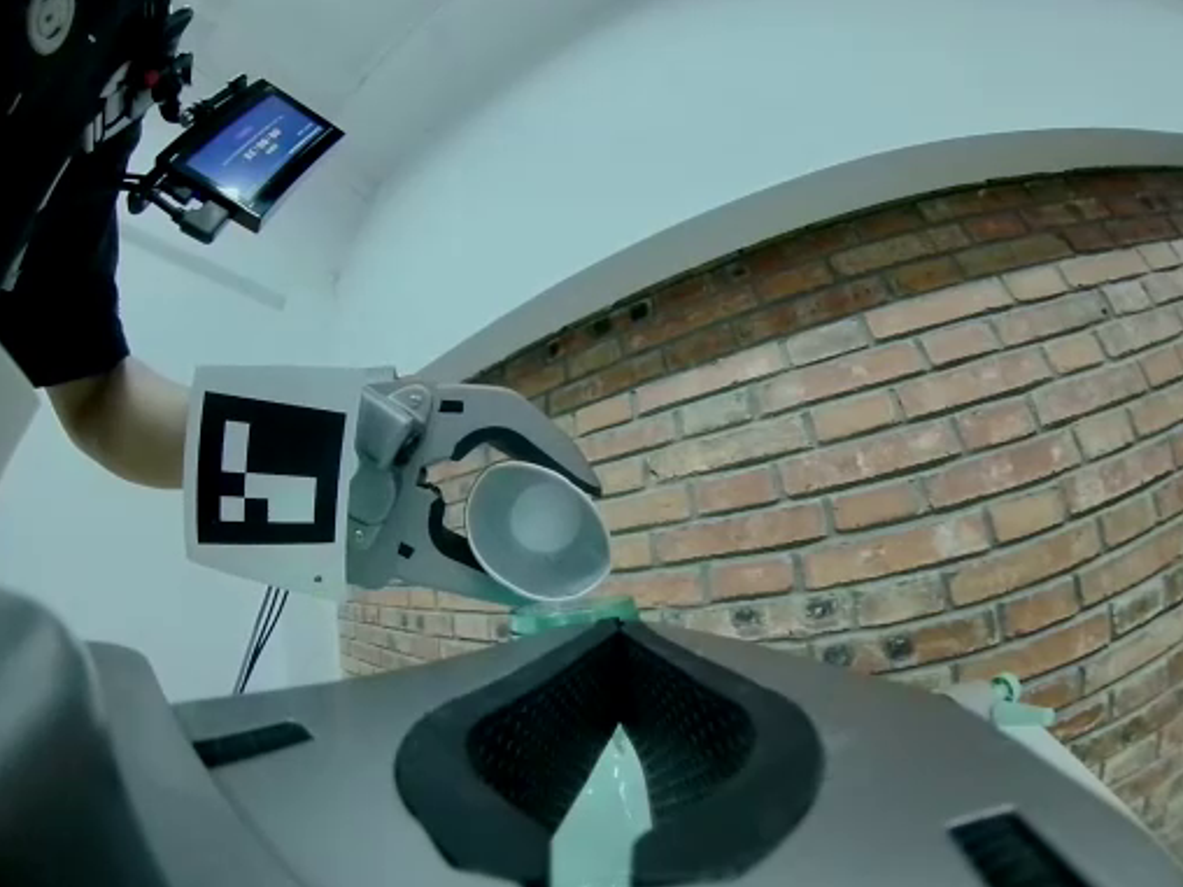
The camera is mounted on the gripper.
(1) Guess how far the cup at pixel (529, 527) is from the lens. Round it. Write numbers in words.
Solution: Eight inches.
(2) 1 inch of clearance, enough for the cup at pixel (529, 527)? True or false?
Solution: False.
